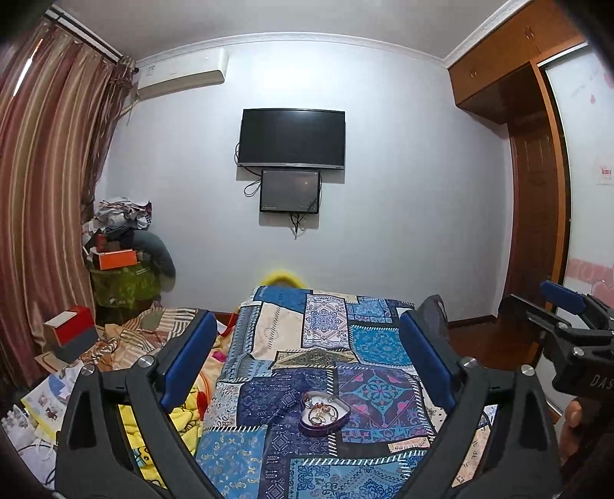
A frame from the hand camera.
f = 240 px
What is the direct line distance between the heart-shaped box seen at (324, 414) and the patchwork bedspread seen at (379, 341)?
Best guess: 1.6 ft.

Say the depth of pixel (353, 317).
3.0 ft, roughly.

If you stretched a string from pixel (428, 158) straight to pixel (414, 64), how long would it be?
About 3.1 ft, straight-line.

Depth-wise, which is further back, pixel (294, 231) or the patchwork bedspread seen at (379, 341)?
Pixel (294, 231) is further.

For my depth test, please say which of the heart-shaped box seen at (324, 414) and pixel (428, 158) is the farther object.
Pixel (428, 158) is farther.

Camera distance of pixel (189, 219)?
Roughly 5.3 ft from the viewpoint.

